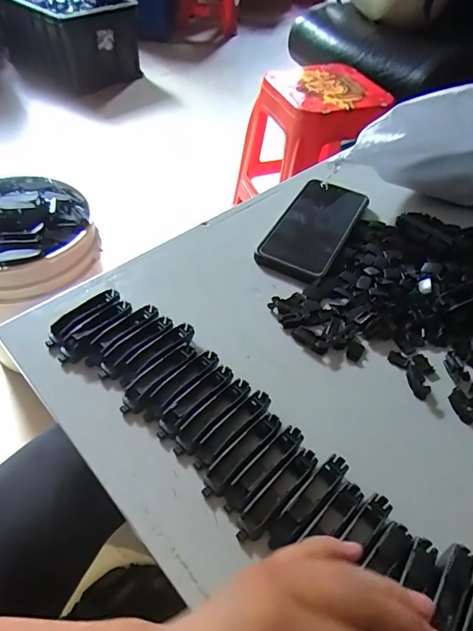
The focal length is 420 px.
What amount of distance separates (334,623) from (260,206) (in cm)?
41.3

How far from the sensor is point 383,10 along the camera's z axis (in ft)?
4.193

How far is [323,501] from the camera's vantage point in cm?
28.4

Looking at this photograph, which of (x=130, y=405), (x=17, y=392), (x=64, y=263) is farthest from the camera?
(x=17, y=392)

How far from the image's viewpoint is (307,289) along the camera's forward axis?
426mm

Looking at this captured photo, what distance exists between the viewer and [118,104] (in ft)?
6.654

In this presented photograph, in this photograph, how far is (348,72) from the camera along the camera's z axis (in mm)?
1157

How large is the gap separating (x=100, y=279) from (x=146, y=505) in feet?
0.734

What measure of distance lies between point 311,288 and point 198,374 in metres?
0.154

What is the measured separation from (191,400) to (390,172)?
0.369 metres

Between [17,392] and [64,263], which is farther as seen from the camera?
[17,392]

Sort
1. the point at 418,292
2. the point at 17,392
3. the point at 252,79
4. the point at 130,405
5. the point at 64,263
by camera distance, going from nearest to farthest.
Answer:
the point at 130,405, the point at 418,292, the point at 64,263, the point at 17,392, the point at 252,79

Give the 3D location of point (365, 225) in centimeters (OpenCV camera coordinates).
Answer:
(15.2, -10.7, 50.0)

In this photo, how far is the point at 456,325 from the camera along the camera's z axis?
39.9cm

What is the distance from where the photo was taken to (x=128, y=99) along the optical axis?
6.780ft

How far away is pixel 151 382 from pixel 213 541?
12.3 centimetres

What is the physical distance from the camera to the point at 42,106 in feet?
7.230

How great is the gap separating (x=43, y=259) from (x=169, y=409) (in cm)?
53.8

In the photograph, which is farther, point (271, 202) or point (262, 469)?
point (271, 202)

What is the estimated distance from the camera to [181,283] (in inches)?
17.42

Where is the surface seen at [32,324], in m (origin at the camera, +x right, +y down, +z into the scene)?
(-0.189, 0.008, 0.391)

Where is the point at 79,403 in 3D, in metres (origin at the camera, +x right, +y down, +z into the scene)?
(-0.125, 0.070, 0.336)

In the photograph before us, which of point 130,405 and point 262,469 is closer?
point 262,469
